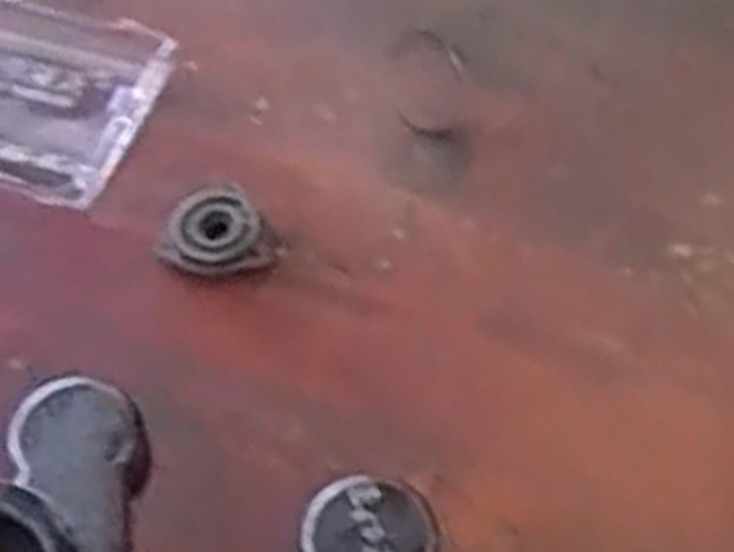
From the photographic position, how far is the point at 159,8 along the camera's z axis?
967 mm

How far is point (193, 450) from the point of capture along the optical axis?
0.773m

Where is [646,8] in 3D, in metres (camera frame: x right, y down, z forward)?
(0.195, -0.186, 0.949)

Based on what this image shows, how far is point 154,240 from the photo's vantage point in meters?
0.861

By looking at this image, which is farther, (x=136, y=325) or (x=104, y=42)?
(x=104, y=42)

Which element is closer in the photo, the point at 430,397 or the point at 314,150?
the point at 430,397

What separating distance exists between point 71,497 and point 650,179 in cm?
45.3

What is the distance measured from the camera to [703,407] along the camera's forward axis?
0.780 metres

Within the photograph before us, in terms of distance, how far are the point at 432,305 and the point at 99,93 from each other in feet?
0.947

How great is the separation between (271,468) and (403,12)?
371 millimetres

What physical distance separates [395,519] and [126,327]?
327 mm

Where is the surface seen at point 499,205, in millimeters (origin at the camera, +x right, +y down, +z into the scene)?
(84, -45, 868)

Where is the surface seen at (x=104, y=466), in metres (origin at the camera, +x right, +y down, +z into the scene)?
(-0.108, 0.078, 0.565)

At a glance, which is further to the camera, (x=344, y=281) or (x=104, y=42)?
(x=104, y=42)

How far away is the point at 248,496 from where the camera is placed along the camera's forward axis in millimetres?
746

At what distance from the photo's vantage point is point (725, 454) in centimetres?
75.9

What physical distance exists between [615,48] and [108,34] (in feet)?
1.143

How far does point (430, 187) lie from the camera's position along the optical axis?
2.856 feet

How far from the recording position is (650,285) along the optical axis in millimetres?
823

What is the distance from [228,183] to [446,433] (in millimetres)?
219

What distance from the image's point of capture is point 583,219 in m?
0.853
